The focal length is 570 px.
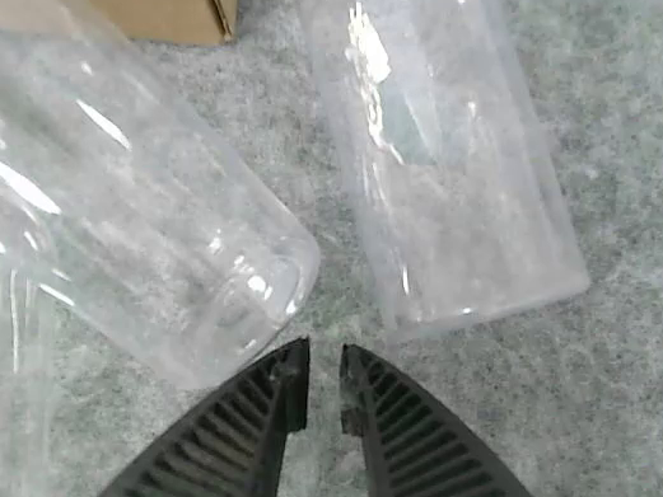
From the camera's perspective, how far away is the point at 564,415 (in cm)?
17.0

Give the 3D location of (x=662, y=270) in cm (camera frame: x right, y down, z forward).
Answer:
(10.4, 0.7, 17.5)

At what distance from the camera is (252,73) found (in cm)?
18.6

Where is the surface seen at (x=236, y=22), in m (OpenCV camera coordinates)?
(-0.030, -0.072, 0.188)

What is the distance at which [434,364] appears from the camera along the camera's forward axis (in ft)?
0.575

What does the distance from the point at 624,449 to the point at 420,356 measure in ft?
0.220

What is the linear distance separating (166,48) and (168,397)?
4.28 inches

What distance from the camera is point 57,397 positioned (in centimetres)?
17.3

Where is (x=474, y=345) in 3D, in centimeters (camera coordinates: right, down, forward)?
(4.4, 3.0, 17.4)

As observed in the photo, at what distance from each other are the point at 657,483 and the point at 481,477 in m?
0.118

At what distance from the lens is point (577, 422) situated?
170 millimetres

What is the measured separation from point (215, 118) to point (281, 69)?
0.026 metres

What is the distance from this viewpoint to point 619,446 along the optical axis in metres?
0.168

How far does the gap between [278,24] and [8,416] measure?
144 millimetres

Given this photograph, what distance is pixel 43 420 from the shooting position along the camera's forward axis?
173 millimetres

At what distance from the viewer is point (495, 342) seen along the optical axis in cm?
17.4

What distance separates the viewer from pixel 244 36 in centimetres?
18.8

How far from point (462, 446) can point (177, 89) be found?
0.144 m
